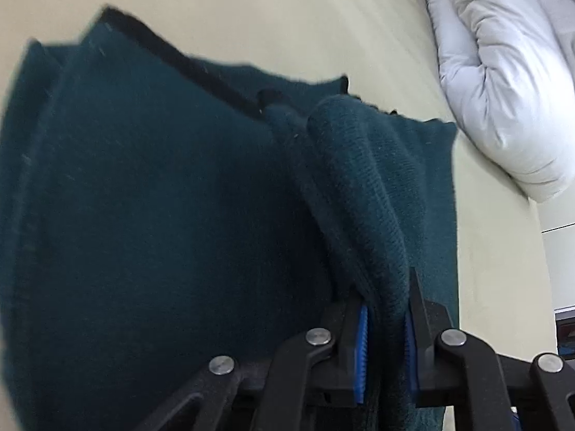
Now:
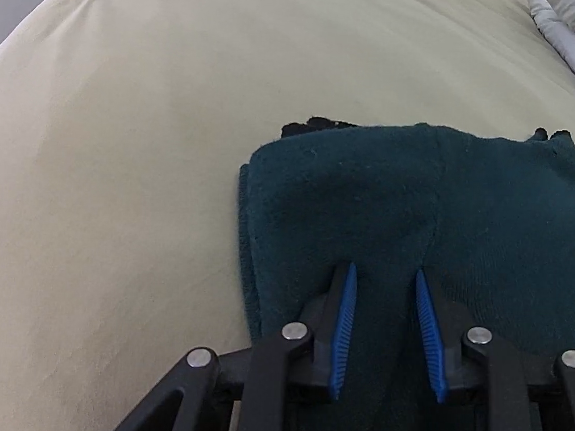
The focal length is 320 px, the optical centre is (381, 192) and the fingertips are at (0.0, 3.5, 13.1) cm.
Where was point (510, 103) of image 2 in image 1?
[327, 42]
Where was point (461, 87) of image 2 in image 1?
[275, 12]
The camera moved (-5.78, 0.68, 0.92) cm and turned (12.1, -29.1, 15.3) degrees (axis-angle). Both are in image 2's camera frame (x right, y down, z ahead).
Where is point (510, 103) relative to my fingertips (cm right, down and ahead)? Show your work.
Same point in image 1: (327, 42)
Lens distortion: too large to triangulate
Depth ≈ 28.2 cm
Right of the camera ≈ 12.4 cm
Down from the camera ≈ -8.6 cm
Offset = (right, down, depth) - fingertips = (12.4, -8.6, 28.2) - (0.0, 3.5, 13.1) = (12.4, -12.1, 15.1) cm
Would closing now pinch that exact spot? no
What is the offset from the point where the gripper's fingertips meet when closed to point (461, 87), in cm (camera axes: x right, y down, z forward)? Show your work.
Same point in image 1: (275, 12)
Lens distortion: too large to triangulate
Depth ≈ 25.7 cm
Right of the camera ≈ 6.9 cm
Down from the camera ≈ -8.9 cm
Offset = (right, down, depth) - fingertips = (6.9, -8.9, 25.7) - (0.0, 3.5, 13.1) = (6.9, -12.4, 12.6) cm
Would closing now pinch that exact spot? no
